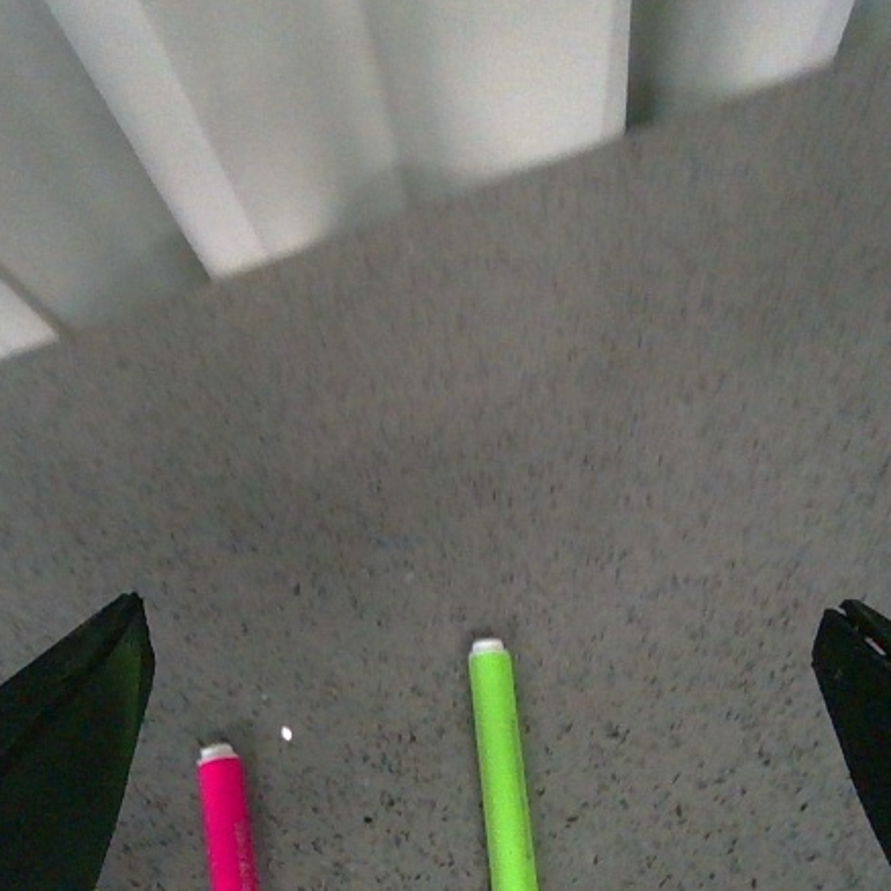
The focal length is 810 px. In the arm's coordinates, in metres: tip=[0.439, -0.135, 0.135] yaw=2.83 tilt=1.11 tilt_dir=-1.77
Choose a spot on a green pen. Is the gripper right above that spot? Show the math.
Green pen: at (508, 826)
Going straight down, the gripper lands at: (550, 846)
Offset right in the image ~ -0.013 m
Offset up in the image ~ 0.004 m
Image right, in the arm's axes = (cos(yaw), sin(yaw)) = (cos(2.83), sin(2.83)) = (-0.952, 0.307)
Image up, in the arm's axes = (-sin(yaw), cos(yaw)) = (-0.307, -0.952)
Move = offset right * image right + offset up * image up = -0.013 * (-0.952, 0.307) + 0.004 * (-0.307, -0.952) = (0.011, -0.008) m
Goal = tip + move = (0.439, -0.135) + (0.011, -0.008) = (0.450, -0.143) m
Length of the move = sqrt(0.011**2 + (-0.008)**2) = 0.014 m
Lined up (within 0.02 m)? 0.014 < 0.02, so yes
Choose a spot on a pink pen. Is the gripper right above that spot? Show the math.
Pink pen: at (241, 889)
Going straight down, the gripper lands at: (550, 846)
Offset right in the image ~ -0.108 m
Offset up in the image ~ -0.015 m
Image right, in the arm's axes = (cos(yaw), sin(yaw)) = (cos(2.83), sin(2.83)) = (-0.952, 0.307)
Image up, in the arm's axes = (-sin(yaw), cos(yaw)) = (-0.307, -0.952)
Move = offset right * image right + offset up * image up = -0.108 * (-0.952, 0.307) + (-0.015) * (-0.307, -0.952) = (0.107, -0.019) m
Goal = tip + move = (0.439, -0.135) + (0.107, -0.019) = (0.546, -0.154) m
Length of the move = sqrt(0.107**2 + (-0.019)**2) = 0.109 m
Lined up (within 0.02 m)? 0.109 >= 0.02, so no
